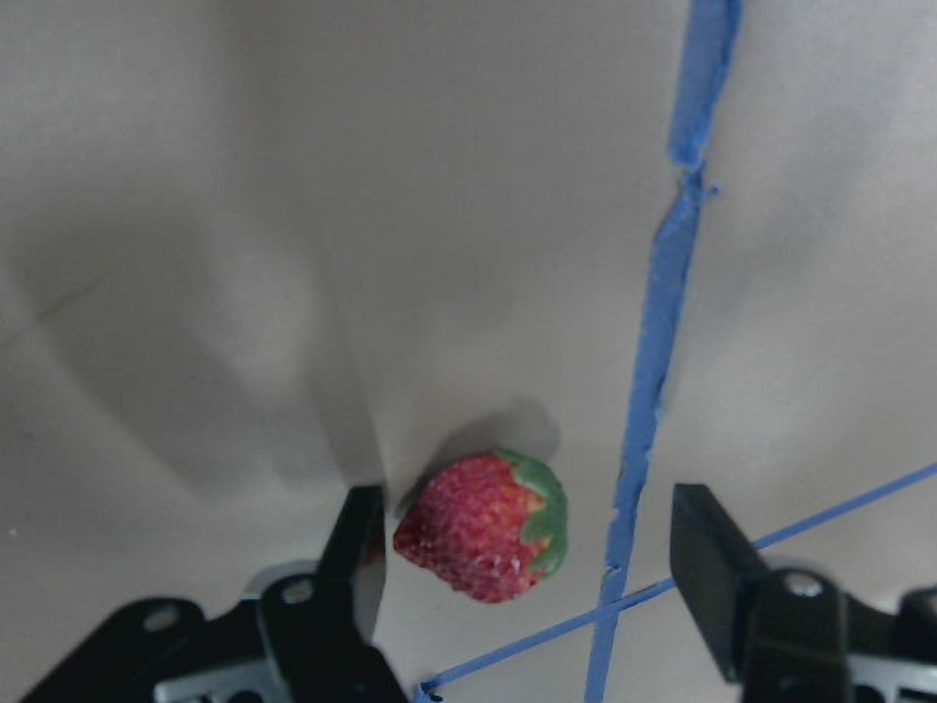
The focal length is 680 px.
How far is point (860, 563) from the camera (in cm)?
32.2
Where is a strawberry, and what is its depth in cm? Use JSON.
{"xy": [486, 523], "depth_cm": 13.6}
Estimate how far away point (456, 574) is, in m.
0.141
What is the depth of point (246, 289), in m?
0.105
